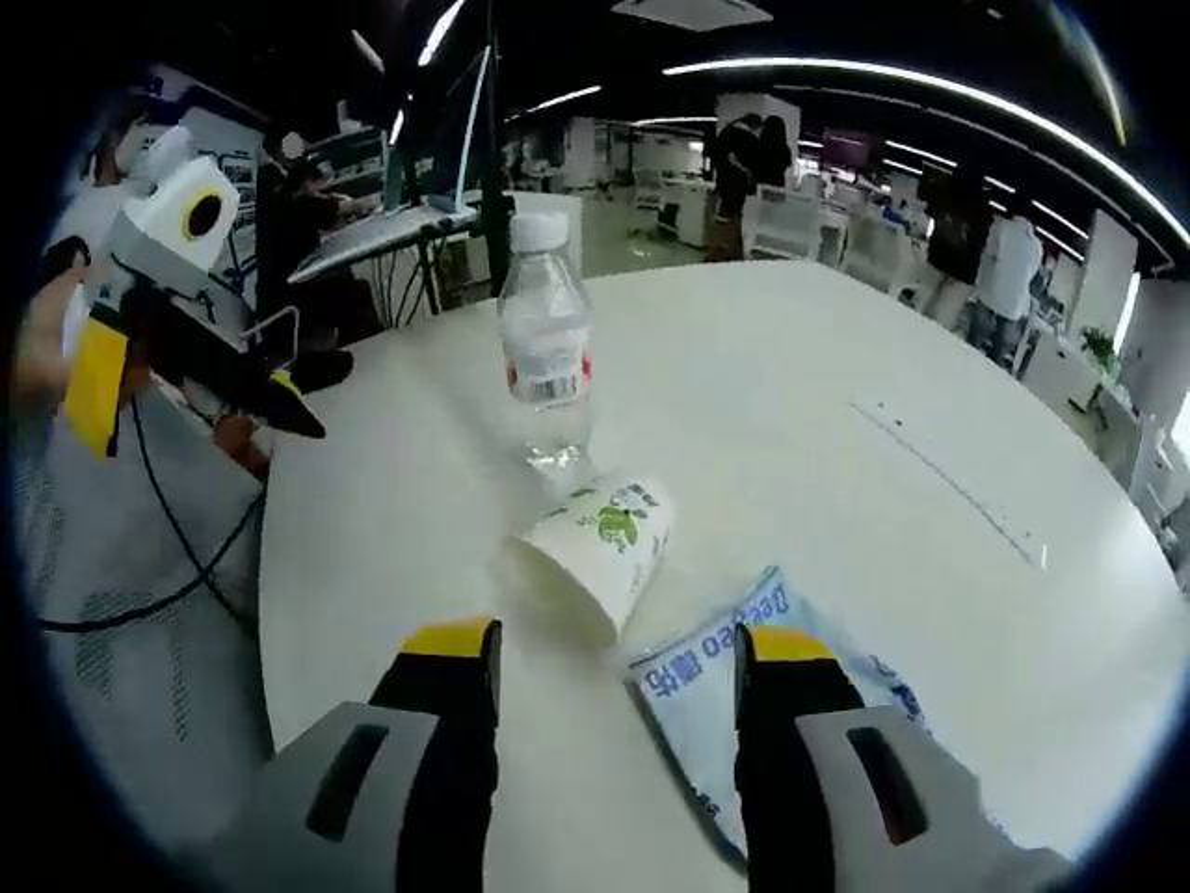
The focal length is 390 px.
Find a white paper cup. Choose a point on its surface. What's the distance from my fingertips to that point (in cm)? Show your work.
Where the fingertips would meet: pixel (645, 612), depth ≈ 12.8 cm
White paper cup: pixel (605, 534), depth ≈ 17.7 cm
Forward = object depth - fingertip depth = 17.7 - 12.8 = 4.9 cm
Right of the fingertips ≈ -1.5 cm
Down from the fingertips ≈ -1.8 cm
Total distance = sqrt(forward^2 + right^2 + down^2) = sqrt(4.9^2 + (-1.5)^2 + (-1.8)^2) = 5.4 cm
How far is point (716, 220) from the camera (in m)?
3.082
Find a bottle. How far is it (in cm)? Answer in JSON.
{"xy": [543, 307], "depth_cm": 20.5}
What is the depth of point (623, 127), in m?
3.978
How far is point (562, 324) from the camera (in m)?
0.213
